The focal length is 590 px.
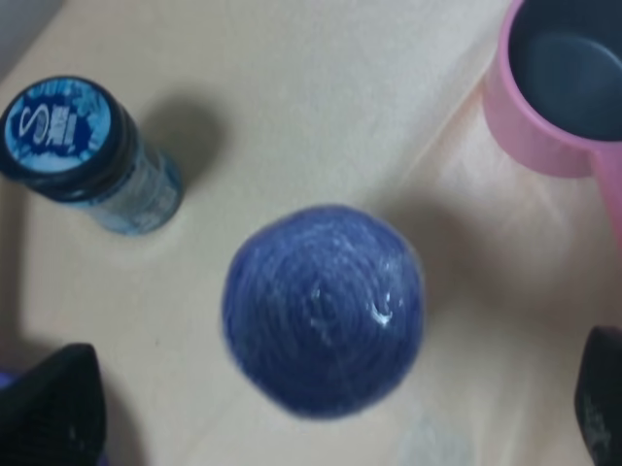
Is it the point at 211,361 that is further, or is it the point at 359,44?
the point at 359,44

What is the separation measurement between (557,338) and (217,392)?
0.163 meters

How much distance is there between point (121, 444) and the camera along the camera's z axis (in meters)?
0.281

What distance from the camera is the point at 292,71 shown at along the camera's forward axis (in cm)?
31.5

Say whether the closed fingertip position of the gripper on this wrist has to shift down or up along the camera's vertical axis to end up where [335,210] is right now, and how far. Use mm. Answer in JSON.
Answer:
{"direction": "up", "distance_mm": 38}

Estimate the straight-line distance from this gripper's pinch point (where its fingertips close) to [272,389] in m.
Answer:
0.054

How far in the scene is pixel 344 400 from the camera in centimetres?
17.1

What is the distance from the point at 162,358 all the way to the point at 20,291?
0.081m

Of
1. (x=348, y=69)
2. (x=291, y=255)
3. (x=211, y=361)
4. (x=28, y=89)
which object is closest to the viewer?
(x=291, y=255)

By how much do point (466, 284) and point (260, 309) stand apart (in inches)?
5.60

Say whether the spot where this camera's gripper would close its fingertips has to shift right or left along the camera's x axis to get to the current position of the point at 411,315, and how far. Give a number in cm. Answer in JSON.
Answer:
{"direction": "right", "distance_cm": 2.4}

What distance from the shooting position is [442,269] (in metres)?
0.289

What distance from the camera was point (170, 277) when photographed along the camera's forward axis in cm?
29.6

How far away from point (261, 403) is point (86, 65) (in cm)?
20.3

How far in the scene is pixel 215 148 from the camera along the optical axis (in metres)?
0.309

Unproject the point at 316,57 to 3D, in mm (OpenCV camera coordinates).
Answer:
(0, -96, 316)

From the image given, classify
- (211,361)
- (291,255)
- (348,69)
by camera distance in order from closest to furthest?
1. (291,255)
2. (211,361)
3. (348,69)

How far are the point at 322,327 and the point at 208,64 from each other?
0.648ft

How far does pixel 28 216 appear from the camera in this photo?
308mm

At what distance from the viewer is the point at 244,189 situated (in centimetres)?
30.3

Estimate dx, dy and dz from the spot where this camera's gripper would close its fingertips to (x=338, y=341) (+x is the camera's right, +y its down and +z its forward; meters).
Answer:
(0.003, 0.001, 0.049)

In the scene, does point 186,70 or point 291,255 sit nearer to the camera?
point 291,255

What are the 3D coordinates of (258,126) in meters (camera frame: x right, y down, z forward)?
(-0.031, -0.058, 0.310)

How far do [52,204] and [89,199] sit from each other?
85mm

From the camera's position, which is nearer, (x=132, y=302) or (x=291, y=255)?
(x=291, y=255)

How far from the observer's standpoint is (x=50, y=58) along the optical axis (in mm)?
325

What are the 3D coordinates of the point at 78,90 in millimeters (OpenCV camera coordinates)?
(-92, -57, 230)
